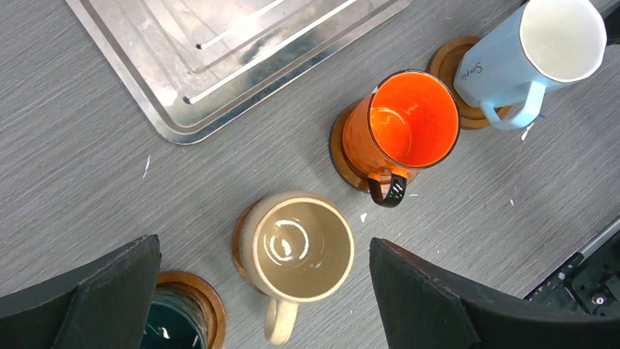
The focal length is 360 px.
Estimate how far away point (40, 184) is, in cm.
36.3
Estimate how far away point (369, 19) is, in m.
0.414
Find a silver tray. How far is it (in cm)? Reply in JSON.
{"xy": [202, 55], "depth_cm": 39.0}
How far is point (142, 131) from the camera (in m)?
0.378
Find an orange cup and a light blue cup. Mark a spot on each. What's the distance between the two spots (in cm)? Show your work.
Orange cup: at (402, 124), depth ~ 39.7 cm
Light blue cup: at (538, 54), depth ~ 30.4 cm
Offset in the image plane ~ 9.3 cm
Depth offset = 39.7 - 30.4 = 9.3 cm
Total distance = sqrt(offset in the image plane**2 + depth offset**2) = sqrt(9.3**2 + 9.3**2) = 13.2 cm
